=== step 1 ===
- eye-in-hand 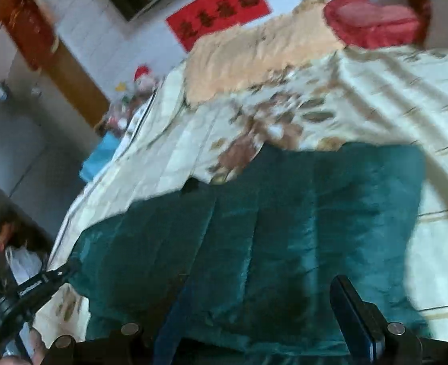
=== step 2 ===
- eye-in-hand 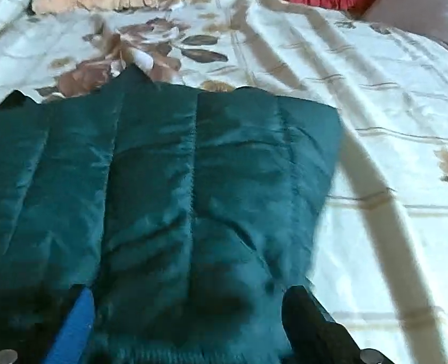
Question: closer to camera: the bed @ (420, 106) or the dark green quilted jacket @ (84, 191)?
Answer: The dark green quilted jacket.

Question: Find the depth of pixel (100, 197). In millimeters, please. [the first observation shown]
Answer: Approximately 759 millimetres.

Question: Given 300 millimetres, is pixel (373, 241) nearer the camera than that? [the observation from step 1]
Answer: Yes.

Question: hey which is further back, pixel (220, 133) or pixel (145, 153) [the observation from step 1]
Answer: Pixel (145, 153).

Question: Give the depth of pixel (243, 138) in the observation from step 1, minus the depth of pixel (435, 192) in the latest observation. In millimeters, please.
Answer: 218 millimetres.

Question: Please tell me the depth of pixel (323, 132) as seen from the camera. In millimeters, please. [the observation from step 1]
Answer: Approximately 354 millimetres.

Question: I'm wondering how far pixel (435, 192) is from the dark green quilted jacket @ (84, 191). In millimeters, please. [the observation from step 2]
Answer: Approximately 283 millimetres.

